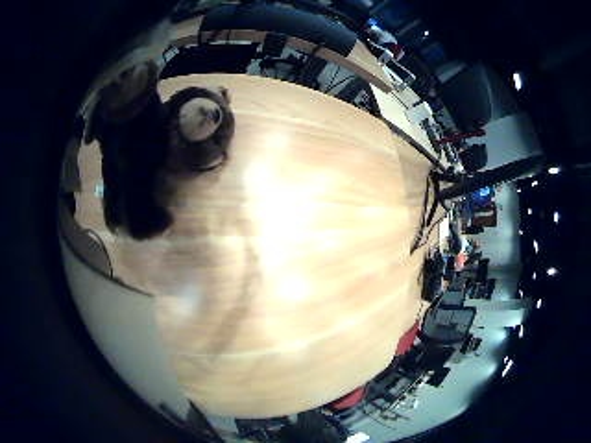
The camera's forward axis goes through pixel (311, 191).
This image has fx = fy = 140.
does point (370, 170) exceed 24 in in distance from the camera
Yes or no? no
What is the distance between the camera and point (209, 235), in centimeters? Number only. 13.0
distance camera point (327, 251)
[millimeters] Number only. 187
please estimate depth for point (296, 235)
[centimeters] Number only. 17.2
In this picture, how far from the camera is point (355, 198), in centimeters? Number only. 22.3
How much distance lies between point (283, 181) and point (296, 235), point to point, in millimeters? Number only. 70
